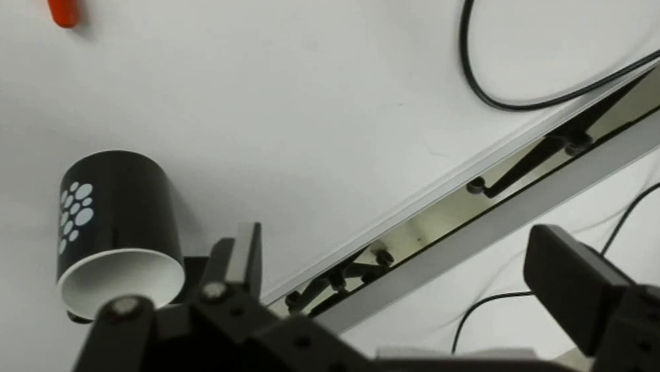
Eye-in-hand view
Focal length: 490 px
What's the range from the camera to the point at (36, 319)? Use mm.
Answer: 453 mm
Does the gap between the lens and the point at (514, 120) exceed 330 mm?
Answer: yes
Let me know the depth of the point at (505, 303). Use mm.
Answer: 811 mm
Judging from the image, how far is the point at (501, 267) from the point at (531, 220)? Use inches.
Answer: 4.0 in
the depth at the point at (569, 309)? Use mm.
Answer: 142 mm
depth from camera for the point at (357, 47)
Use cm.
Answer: 37.1 cm
